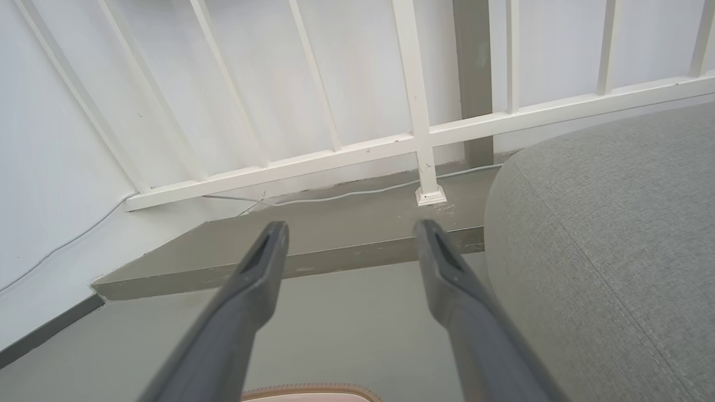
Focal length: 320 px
Which is nearer in depth, the spot at (70, 106) or the spot at (626, 206)?
I'd say the spot at (626, 206).

Let me know the depth of the spot at (692, 76).
I'd say 64 centimetres.

Please report the distance between the lens and the spot at (246, 77).
It's about 91 centimetres away.

What is the depth value of the spot at (48, 145)?
Depth: 73 centimetres.

Estimate depth: the spot at (640, 320).
22 centimetres or so.

Compute the depth of the spot at (91, 212) in camera coordinates.
I'd estimate 82 centimetres.

dist the spot at (91, 212) to the spot at (692, 76)?
~143 centimetres

